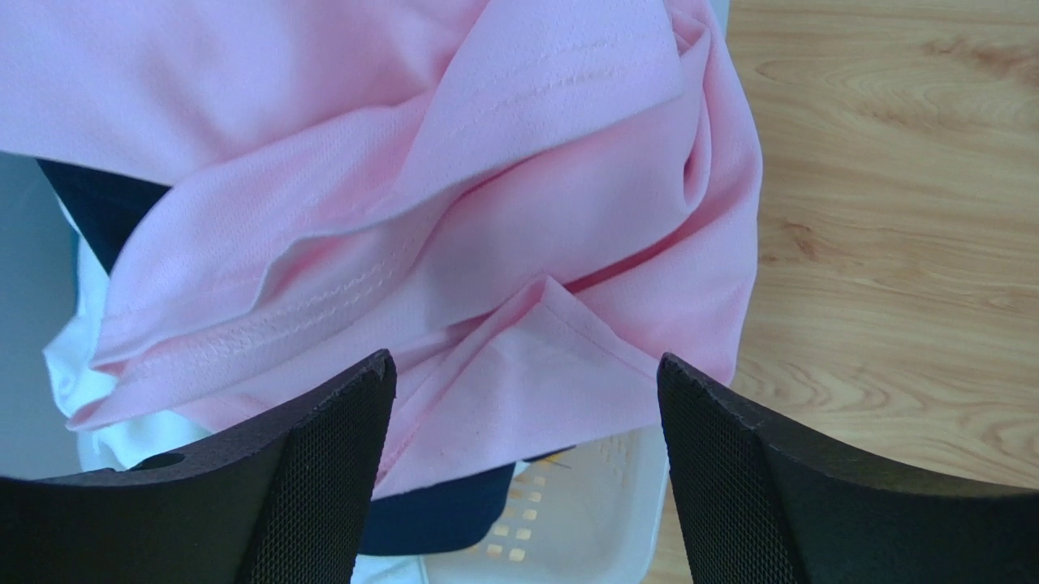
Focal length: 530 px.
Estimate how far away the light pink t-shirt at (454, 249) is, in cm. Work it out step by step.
Real size: about 19.8 cm
Edges: (123, 249), (756, 249)
Size in the image = 756 - 123 = 633 px
Distance from the camera = focal length * real size / size in the image = 530 * 19.8 / 633 = 16.6 cm
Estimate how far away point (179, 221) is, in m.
0.15
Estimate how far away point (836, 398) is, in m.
0.29
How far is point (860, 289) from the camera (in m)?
0.28
